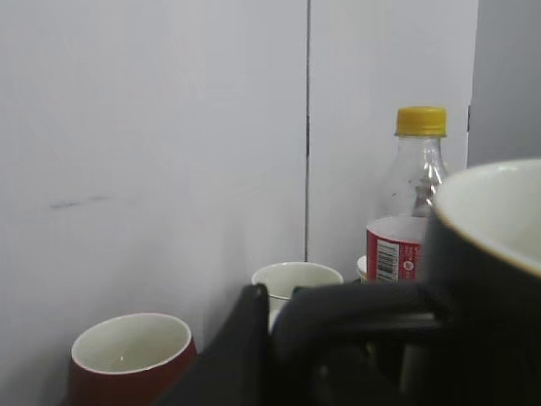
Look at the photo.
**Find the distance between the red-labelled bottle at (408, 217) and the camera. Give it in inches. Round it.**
about 12 in

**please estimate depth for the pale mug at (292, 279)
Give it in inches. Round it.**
about 18 in

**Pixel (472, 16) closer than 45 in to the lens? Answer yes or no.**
yes

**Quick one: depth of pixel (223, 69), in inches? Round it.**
about 17 in

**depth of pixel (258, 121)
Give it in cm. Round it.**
about 47 cm

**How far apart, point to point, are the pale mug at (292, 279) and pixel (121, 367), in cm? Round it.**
about 17 cm

